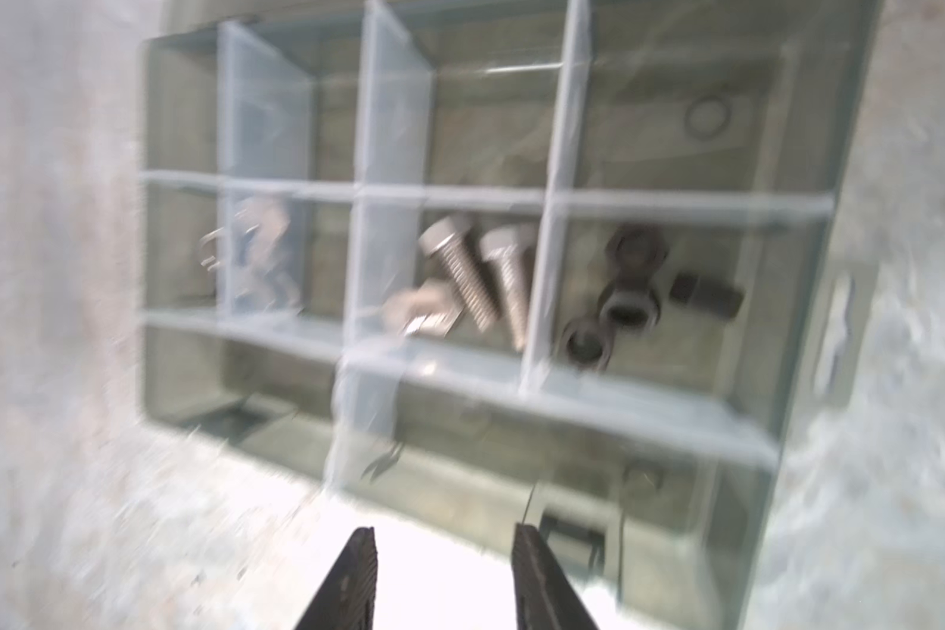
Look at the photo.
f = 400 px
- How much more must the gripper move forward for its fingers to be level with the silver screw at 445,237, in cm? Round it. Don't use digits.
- eleven centimetres
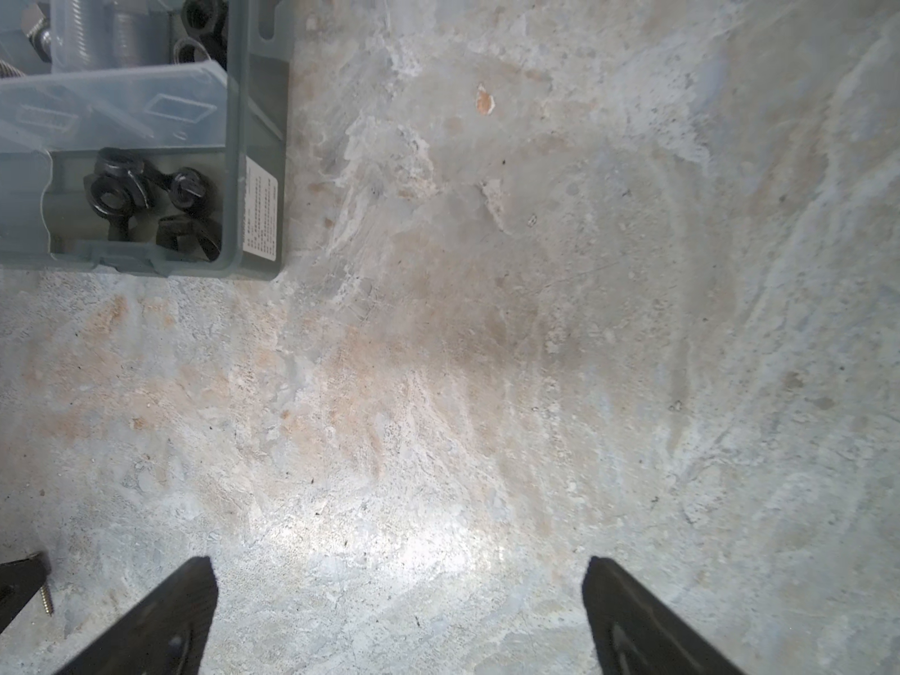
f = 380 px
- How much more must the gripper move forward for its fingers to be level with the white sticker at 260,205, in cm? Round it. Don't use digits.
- eleven centimetres
